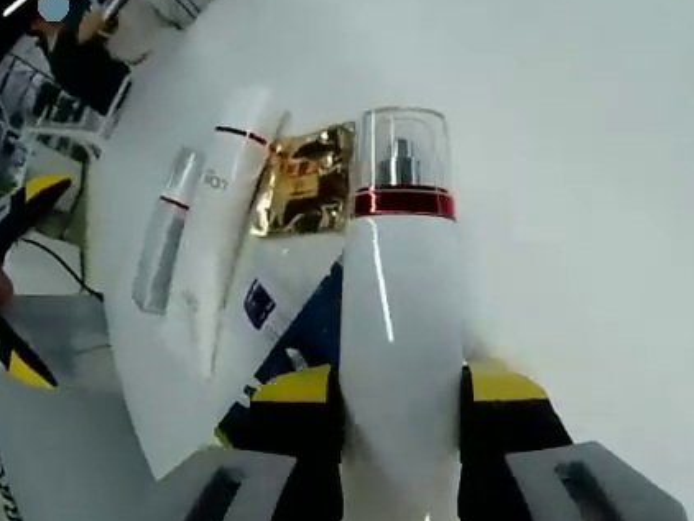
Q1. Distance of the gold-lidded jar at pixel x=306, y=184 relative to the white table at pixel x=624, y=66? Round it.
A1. 19 cm.

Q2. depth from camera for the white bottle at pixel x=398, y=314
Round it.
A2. 9 cm.

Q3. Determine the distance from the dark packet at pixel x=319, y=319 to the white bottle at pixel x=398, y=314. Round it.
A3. 8 cm.

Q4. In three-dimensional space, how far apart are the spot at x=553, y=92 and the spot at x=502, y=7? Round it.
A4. 7 cm.

